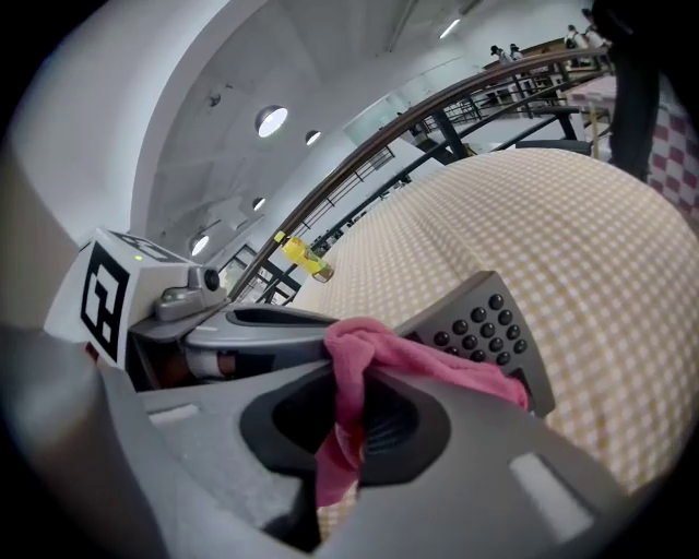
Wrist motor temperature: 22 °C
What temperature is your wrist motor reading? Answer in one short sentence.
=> My wrist motor is reading 22 °C.
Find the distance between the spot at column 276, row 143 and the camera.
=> 4.30 m
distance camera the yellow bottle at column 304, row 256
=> 0.54 m
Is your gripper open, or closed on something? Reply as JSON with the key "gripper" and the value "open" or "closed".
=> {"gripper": "closed"}
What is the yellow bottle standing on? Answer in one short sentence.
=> The yellow bottle is on the checkered tablecloth.
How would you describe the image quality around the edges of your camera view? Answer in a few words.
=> Dark at the corners, with fisheye distortion.
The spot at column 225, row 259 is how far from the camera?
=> 5.30 m
